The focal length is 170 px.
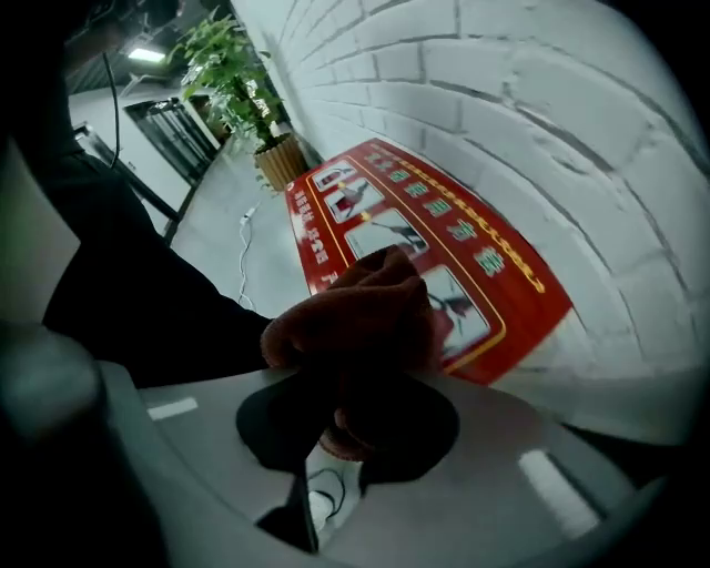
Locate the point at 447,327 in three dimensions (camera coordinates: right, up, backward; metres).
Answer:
(0.062, -0.031, -0.101)

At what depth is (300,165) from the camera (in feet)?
3.803

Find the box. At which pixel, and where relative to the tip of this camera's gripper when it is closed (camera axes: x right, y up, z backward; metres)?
(466, 260), offset (0.093, 0.069, -0.008)

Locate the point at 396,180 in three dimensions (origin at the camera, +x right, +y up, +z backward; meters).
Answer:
(0.047, 0.116, -0.172)

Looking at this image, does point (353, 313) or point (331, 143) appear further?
point (331, 143)

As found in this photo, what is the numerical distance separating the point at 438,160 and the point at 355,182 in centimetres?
14.4

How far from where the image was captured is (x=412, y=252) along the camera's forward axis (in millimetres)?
132

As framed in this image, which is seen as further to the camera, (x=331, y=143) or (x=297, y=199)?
(x=331, y=143)

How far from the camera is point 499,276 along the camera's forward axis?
0.332 feet

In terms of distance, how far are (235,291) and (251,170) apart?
1.777 metres

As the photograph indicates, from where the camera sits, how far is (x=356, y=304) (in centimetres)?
9.5

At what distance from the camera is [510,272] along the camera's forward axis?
0.099 metres

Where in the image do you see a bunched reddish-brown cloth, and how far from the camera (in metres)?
[362,317], 0.095 metres

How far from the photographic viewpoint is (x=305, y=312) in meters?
0.093

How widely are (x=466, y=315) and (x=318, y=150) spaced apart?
4.484ft

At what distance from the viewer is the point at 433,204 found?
0.143m

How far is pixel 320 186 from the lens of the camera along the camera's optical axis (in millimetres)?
216

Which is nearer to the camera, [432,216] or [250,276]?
[432,216]

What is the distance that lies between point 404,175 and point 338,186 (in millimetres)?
84
